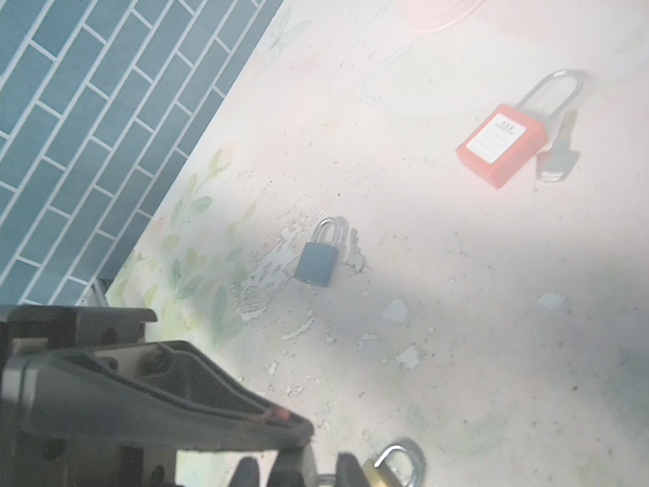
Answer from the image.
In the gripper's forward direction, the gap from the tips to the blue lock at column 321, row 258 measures 251 mm.
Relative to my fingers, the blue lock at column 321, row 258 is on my right.
